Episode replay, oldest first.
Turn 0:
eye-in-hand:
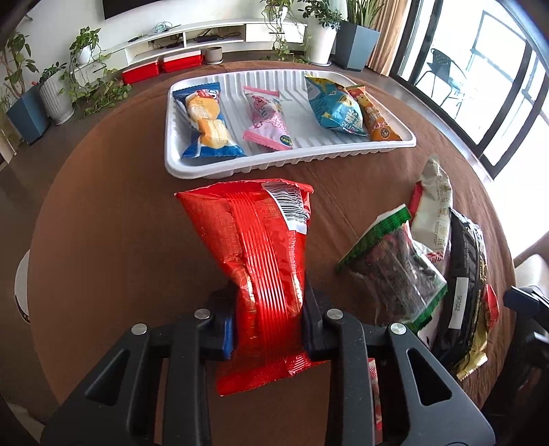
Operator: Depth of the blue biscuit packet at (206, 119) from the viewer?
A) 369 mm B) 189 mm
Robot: B) 189 mm
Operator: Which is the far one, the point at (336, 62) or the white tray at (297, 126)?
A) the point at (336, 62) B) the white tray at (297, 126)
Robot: A) the point at (336, 62)
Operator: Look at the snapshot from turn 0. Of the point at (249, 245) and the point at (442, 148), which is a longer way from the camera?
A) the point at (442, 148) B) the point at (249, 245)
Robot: A) the point at (442, 148)
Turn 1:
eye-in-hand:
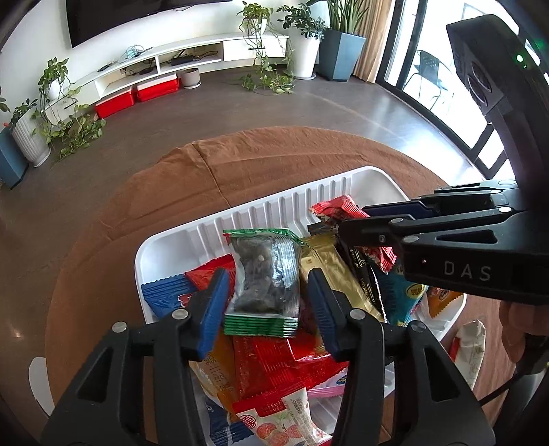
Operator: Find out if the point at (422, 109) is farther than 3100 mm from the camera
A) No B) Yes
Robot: A) No
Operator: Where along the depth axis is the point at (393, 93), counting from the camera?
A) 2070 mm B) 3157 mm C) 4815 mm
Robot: A) 2070 mm
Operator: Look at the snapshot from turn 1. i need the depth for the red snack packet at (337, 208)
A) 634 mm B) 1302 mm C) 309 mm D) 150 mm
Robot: D) 150 mm
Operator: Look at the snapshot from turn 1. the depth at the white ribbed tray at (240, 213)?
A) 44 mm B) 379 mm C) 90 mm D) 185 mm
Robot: D) 185 mm
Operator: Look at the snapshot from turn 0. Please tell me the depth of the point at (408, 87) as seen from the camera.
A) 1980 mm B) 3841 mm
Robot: A) 1980 mm
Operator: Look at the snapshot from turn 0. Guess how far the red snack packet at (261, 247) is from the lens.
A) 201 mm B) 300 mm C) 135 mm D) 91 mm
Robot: D) 91 mm
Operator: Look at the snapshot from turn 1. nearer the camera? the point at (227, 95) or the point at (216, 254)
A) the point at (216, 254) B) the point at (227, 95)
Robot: A) the point at (216, 254)
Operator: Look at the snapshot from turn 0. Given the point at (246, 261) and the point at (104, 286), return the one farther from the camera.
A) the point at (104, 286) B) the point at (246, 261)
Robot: A) the point at (104, 286)
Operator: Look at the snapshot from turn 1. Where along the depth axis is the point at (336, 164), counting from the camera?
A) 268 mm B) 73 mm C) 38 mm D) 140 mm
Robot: A) 268 mm
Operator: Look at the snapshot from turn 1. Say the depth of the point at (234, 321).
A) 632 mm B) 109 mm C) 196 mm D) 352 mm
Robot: B) 109 mm
